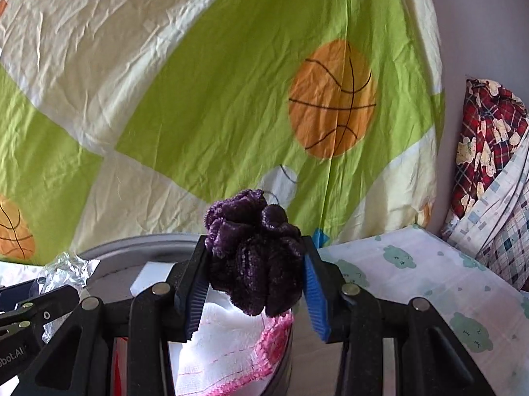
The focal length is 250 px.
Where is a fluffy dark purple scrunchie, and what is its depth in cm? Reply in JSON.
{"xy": [254, 245], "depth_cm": 10.2}
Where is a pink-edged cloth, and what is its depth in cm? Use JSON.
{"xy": [234, 349], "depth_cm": 14.1}
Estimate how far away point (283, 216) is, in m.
0.122
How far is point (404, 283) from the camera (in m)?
0.251
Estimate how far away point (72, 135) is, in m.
0.236
